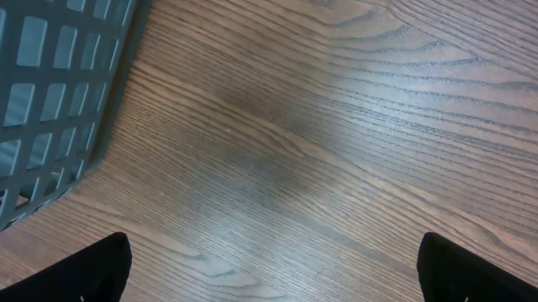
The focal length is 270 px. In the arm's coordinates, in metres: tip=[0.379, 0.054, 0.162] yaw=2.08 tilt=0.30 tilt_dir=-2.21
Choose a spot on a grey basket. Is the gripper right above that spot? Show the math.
Grey basket: at (70, 39)
Going straight down, the gripper lands at: (292, 156)
Gap right in the picture ≈ -0.133 m
Gap up in the picture ≈ 0.087 m
Picture right, in the arm's axes = (cos(yaw), sin(yaw)) = (cos(2.08), sin(2.08)) = (-0.487, 0.873)
Picture up, in the arm's axes = (-sin(yaw), cos(yaw)) = (-0.873, -0.487)
Move = gap right * picture right + gap up * picture up = -0.133 * (-0.487, 0.873) + 0.087 * (-0.873, -0.487) = (-0.011, -0.158) m
New position = tip + move = (0.379, 0.054) + (-0.011, -0.158) = (0.368, -0.104) m
Length of the move = sqrt((-0.011)^2 + (-0.158)^2) = 0.158 m
Lined up (within 0.02 m)? 0.158 >= 0.02, so no
